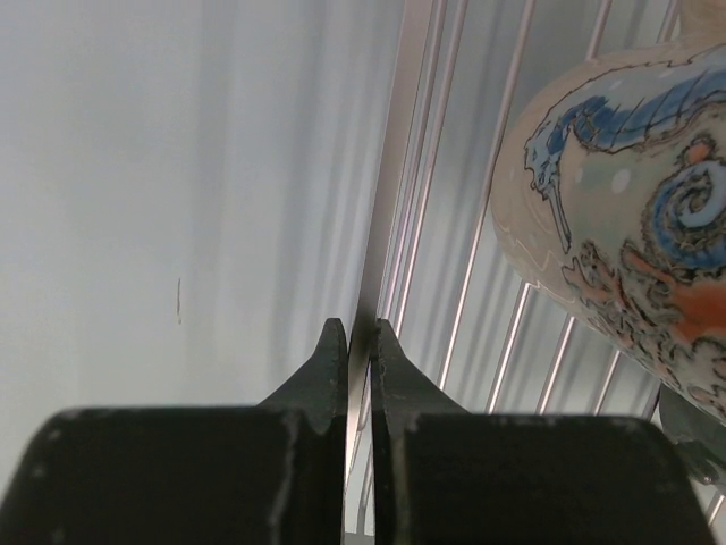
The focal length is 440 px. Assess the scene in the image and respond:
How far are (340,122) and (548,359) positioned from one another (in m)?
0.158

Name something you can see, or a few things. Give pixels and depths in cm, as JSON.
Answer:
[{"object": "cream cup", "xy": [636, 227], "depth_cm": 9.1}]

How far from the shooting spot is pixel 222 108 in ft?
0.637

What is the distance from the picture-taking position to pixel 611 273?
3.95 inches

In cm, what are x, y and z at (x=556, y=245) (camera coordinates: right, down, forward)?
(5.4, -0.7, 12.3)

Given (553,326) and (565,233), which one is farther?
(553,326)

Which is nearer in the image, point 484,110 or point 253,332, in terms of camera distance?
point 484,110

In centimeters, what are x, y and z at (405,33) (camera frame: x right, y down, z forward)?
(1.8, -9.7, 18.1)

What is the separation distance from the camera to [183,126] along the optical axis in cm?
19.7

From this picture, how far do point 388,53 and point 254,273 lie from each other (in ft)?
0.381

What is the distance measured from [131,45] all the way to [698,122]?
0.204 meters

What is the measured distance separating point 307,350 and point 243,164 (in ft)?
0.319

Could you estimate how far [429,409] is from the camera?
0.116ft

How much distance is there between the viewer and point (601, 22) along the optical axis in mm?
177

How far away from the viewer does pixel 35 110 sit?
0.198 meters

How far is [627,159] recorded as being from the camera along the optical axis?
0.095 meters

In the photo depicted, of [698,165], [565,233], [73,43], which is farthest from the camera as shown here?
[73,43]

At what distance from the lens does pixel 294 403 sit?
0.262 feet
